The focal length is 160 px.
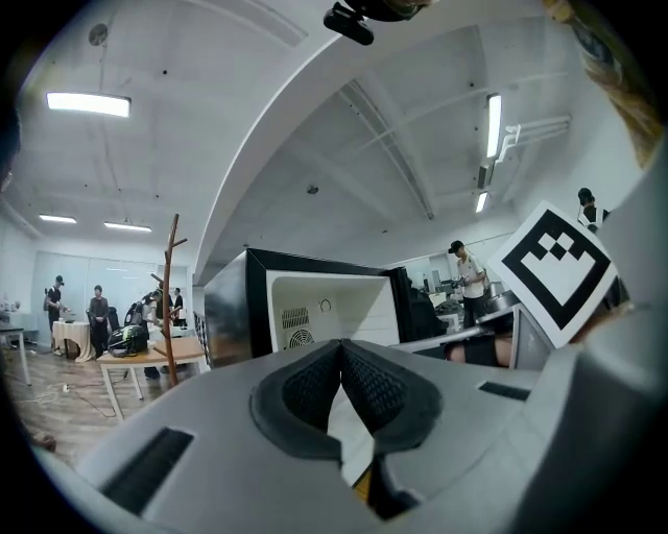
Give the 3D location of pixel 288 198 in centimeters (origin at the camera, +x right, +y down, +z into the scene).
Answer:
(-96.9, -138.3, 305.2)

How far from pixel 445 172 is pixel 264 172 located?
11.883 ft

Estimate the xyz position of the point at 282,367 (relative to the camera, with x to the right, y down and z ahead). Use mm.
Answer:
(-26, 51, 68)

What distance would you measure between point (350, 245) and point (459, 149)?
4208mm

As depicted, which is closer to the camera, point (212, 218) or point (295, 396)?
point (295, 396)

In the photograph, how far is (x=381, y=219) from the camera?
14.641ft

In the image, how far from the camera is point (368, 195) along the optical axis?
3368mm

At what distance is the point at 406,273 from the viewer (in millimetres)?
433

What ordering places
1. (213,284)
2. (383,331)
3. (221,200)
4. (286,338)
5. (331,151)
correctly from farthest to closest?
(331,151)
(221,200)
(383,331)
(286,338)
(213,284)

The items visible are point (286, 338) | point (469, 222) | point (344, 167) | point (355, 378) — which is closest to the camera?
point (355, 378)

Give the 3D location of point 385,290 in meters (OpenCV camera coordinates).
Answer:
(0.144, 0.073, 0.436)

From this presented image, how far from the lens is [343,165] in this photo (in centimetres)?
247.5

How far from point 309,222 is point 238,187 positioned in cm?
299.6

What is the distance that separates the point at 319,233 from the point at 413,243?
3043 mm

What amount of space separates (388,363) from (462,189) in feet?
16.349

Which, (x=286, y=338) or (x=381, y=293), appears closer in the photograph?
(x=286, y=338)

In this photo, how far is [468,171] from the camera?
102.12 inches

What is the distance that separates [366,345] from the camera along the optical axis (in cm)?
9.6

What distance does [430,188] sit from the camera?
325.9 cm

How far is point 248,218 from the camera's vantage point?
3.381m

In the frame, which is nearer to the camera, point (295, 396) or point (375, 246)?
point (295, 396)

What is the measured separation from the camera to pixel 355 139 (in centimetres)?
198.3

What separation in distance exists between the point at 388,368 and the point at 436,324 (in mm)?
1782
